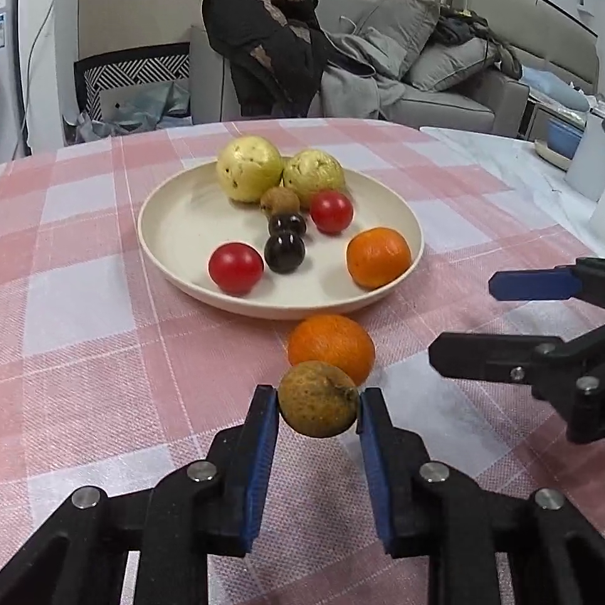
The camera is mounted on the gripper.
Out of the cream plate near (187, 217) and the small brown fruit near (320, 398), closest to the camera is the small brown fruit.
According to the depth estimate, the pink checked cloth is 16.6 cm from the camera.
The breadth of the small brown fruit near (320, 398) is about 2.5 cm.
